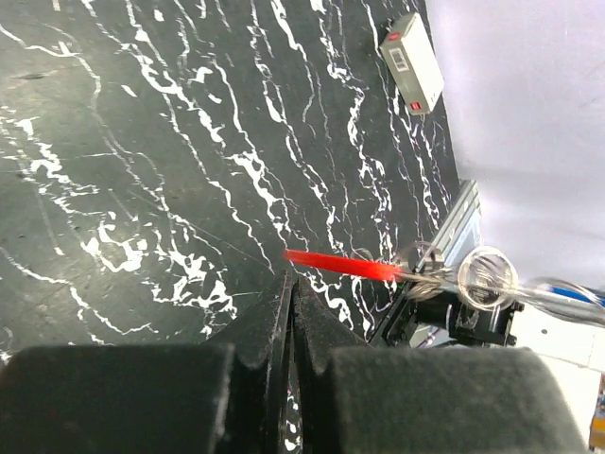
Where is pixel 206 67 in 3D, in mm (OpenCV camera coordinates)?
(-71, -128, 292)

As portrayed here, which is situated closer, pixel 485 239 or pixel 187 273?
pixel 187 273

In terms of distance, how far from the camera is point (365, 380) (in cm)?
3.2

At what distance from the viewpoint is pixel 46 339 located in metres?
0.234

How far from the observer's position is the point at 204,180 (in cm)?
30.3

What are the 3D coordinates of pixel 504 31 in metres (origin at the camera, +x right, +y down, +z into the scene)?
(0.301, -0.285, 0.528)

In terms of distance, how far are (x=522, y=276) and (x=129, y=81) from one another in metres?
0.864

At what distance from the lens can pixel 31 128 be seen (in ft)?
0.707

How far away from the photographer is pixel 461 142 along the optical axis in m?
0.670

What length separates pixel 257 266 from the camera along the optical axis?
0.355 meters

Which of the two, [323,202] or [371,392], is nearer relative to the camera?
[371,392]

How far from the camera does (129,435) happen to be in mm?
29

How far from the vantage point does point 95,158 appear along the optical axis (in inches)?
9.53

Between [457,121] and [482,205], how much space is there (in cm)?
20.3

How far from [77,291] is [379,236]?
0.372m

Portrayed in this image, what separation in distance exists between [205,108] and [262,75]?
6.9 centimetres

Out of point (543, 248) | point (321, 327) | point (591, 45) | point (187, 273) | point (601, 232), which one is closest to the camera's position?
point (321, 327)
